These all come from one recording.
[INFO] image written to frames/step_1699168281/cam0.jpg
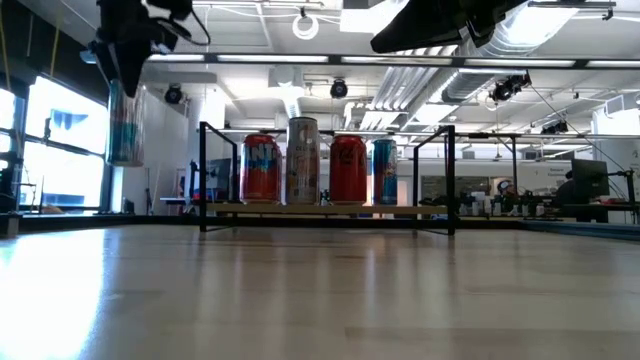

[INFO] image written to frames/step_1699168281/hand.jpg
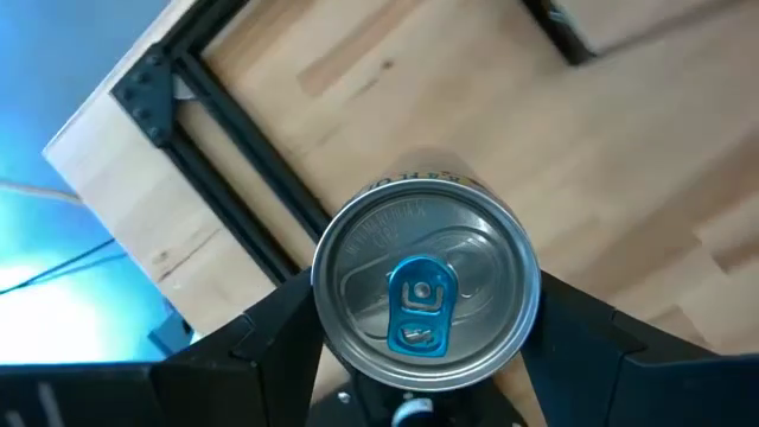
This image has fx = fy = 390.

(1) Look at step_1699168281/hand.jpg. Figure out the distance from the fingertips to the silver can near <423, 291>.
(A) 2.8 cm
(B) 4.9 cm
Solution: A
